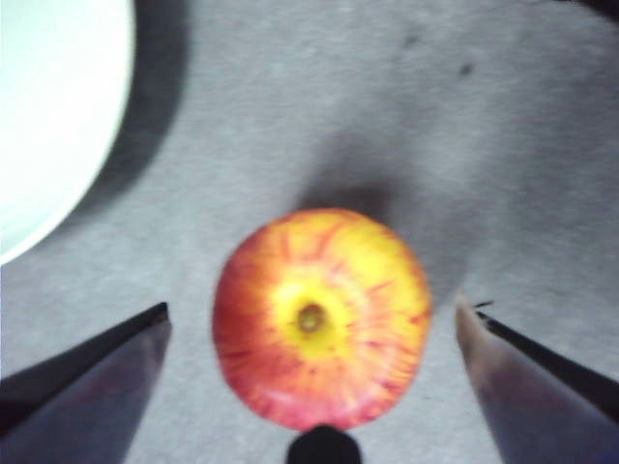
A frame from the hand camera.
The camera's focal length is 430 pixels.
[request] Tell me how far into the scene the apple @ x=321, y=313 sits, measured from the camera. [centimetres] Return JSON.
[reply] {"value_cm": 12.7}
[request] Tell me the distance from the camera to the spot at pixel x=358, y=178. [centimetres] Return JSON.
[reply] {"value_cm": 18.0}
[request] What is the direct line distance between the apple @ x=321, y=313 and the spot at pixel x=297, y=353 in centimetres? Return JSON.
[reply] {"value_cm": 1.3}
[request] What's farther from the viewpoint: the spot at pixel x=307, y=427 or the spot at pixel x=206, y=263? Return JSON.
[reply] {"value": "spot at pixel x=206, y=263"}
[request] Estimate the distance between the camera and the spot at pixel x=371, y=109. [centimetres] Return JSON.
[reply] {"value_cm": 17.7}
[request] How far away from the viewer does the spot at pixel x=540, y=381 sit in centimetres? Return JSON.
[reply] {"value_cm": 9.4}
[request] Give the depth of the spot at pixel x=597, y=424 relative to the camera. [centimetres] Return JSON.
[reply] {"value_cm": 7.8}
[request] Report the depth value at the spot at pixel x=297, y=353. [centimetres] Return JSON.
[reply] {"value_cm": 12.7}
